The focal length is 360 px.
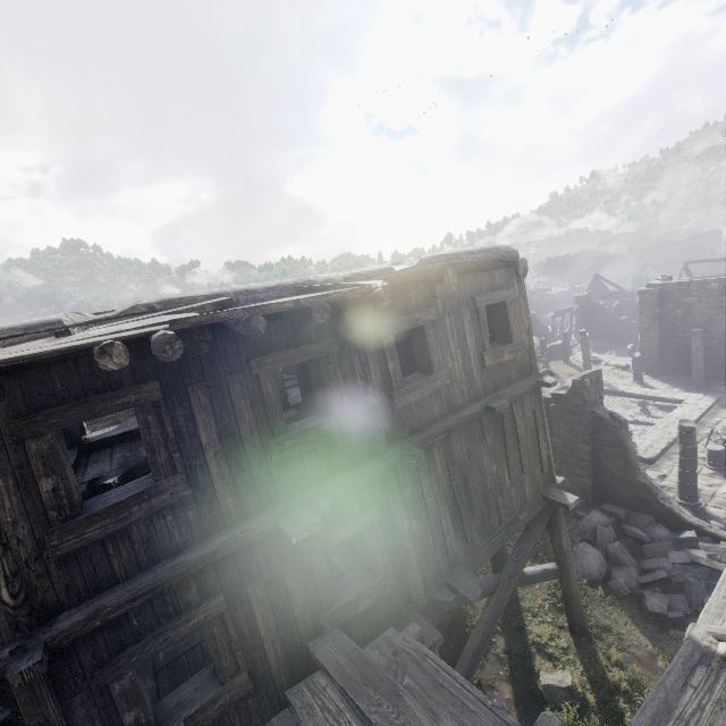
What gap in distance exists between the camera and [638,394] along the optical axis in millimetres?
24125

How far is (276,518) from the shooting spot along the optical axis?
4770 mm

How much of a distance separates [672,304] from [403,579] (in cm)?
3049

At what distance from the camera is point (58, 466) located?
12.0 ft

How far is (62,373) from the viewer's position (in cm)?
371

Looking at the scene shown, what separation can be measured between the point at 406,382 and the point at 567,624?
29.0 feet

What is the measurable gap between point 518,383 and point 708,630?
4.67m

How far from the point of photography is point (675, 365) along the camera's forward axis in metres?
27.0

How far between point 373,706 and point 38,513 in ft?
13.0

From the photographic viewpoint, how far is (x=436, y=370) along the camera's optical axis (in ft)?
21.4

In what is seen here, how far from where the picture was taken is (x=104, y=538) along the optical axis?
3830mm

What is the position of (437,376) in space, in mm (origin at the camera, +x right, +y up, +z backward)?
(1330, -233, -6496)

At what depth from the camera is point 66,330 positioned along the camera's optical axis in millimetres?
3373

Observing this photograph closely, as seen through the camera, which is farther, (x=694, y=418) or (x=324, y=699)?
(x=694, y=418)

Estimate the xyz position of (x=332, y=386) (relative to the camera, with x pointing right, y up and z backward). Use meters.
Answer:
(-0.45, -0.35, -5.40)

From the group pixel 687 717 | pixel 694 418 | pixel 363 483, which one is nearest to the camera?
pixel 687 717

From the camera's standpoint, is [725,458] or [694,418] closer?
[725,458]

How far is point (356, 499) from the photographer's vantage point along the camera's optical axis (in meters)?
5.68

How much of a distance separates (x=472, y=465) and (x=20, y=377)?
6782 millimetres

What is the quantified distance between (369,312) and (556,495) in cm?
640

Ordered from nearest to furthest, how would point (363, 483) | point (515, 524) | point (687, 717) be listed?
1. point (687, 717)
2. point (363, 483)
3. point (515, 524)

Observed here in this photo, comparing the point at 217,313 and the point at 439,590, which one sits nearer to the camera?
the point at 217,313

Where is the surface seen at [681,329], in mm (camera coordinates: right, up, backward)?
(22914, 2410, -26141)
